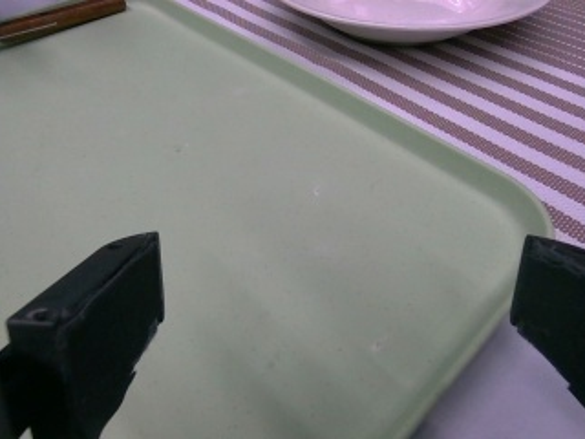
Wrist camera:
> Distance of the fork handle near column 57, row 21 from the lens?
0.307 metres
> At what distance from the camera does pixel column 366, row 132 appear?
0.215 metres
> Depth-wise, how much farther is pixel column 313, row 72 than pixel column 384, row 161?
0.037 metres
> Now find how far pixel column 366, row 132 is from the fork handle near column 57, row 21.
0.263 metres
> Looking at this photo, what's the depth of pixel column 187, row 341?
0.143 metres
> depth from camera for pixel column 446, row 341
0.139 metres
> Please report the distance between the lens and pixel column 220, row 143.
0.214 metres
